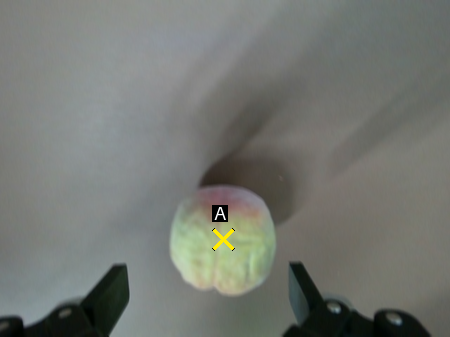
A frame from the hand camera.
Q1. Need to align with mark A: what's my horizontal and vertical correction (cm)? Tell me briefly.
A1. 0.9 cm to the right and 1.9 cm up.

